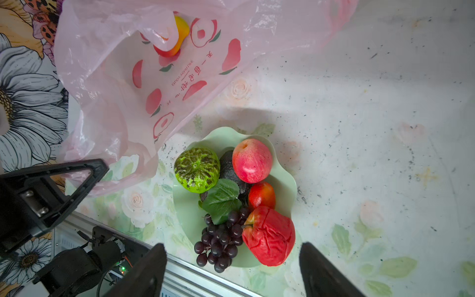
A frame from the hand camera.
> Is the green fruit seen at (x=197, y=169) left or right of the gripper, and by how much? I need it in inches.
It's 2.1 in to the left.
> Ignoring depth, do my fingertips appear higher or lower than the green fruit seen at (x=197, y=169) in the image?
The fingertips are lower in the image.
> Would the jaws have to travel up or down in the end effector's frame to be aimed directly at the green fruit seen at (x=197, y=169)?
It's down.
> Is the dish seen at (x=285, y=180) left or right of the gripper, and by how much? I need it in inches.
It's 3.4 in to the right.
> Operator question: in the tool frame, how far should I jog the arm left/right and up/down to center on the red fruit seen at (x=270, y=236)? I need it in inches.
You'd move 2.0 in to the right and 3.8 in down.
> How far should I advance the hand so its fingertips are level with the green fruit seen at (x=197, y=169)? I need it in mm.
161 mm from the fingertips.
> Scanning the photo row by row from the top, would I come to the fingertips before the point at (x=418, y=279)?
Yes.
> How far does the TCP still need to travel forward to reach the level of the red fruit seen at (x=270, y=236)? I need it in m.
Around 0.088 m to go.
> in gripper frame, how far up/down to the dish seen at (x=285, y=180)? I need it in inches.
The up/down offset of the dish seen at (x=285, y=180) from the tool axis, in the gripper's frame, is 2.5 in down.
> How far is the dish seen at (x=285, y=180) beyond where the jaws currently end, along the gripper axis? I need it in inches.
About 6.4 in, forward only.
